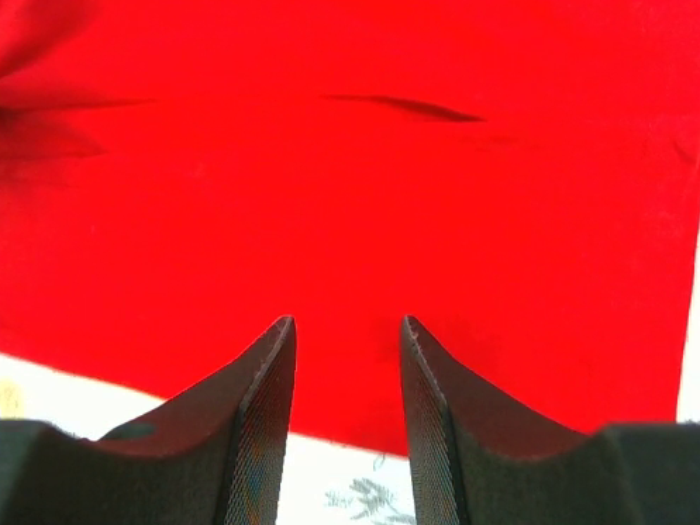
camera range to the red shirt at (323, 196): 212 mm
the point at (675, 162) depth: 171 mm
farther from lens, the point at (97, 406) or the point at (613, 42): the point at (97, 406)
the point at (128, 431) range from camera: 74 mm
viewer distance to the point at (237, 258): 226 mm
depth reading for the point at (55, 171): 257 mm
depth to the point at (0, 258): 275 mm
